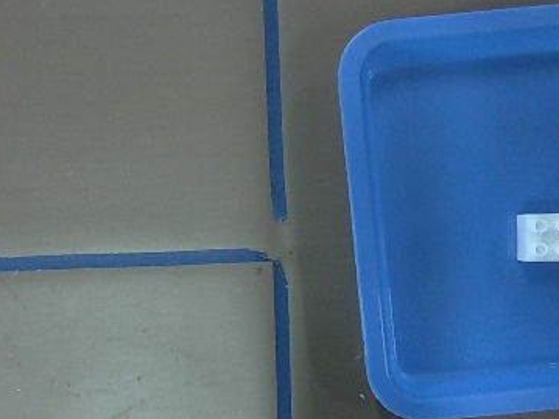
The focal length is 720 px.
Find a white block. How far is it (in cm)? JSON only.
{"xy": [545, 235], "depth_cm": 48.6}
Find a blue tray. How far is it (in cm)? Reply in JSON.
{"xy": [486, 117], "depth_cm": 50.7}
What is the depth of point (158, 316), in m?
0.51
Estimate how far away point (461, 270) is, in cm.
50.7
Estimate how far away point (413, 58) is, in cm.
49.8
